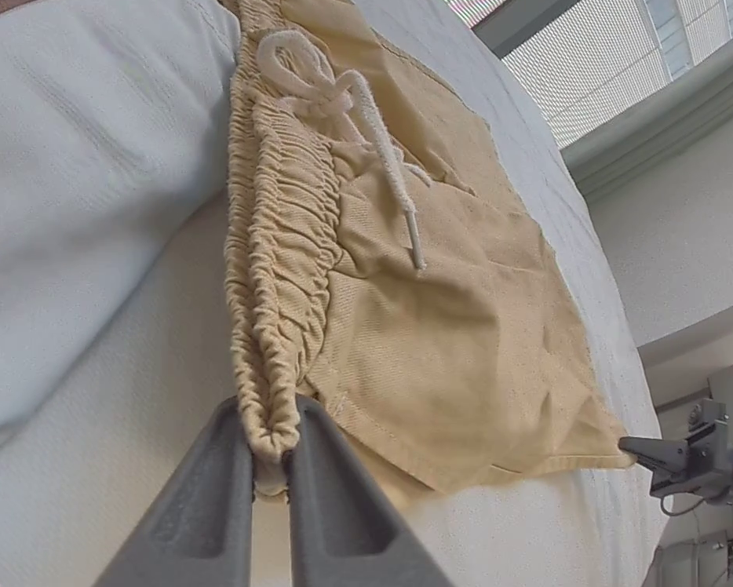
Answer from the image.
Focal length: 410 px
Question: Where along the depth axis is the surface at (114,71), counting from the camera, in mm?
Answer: about 97 mm

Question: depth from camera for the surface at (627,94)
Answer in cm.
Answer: about 154.4 cm

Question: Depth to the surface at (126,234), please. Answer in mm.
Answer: about 116 mm

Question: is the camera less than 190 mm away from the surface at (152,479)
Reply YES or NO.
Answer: YES

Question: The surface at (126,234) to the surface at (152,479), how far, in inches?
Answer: about 3.1 in

